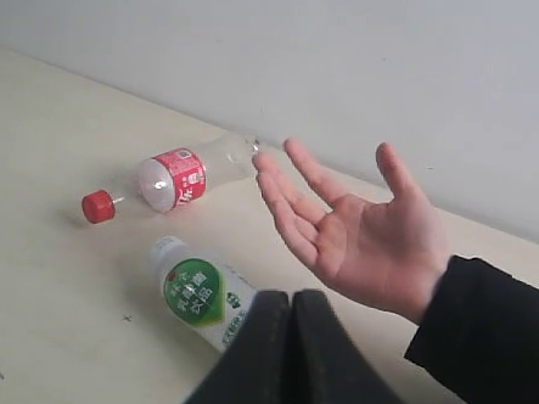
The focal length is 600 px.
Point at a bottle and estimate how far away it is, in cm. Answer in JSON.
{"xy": [175, 178], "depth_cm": 62.8}
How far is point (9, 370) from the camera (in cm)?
45.7
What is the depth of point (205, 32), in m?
0.81
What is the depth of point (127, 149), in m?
0.77
